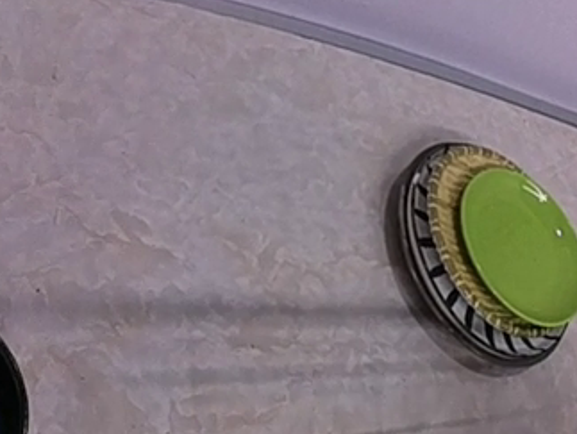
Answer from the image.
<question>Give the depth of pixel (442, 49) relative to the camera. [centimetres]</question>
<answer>65.8 centimetres.</answer>
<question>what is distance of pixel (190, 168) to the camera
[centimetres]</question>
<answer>43.6 centimetres.</answer>
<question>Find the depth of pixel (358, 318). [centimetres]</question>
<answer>45.3 centimetres.</answer>
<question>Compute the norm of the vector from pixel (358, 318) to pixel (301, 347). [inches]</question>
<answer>2.2 inches.</answer>
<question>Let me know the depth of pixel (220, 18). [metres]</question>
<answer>0.511 metres.</answer>
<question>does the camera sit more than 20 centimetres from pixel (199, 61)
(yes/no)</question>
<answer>Yes.</answer>
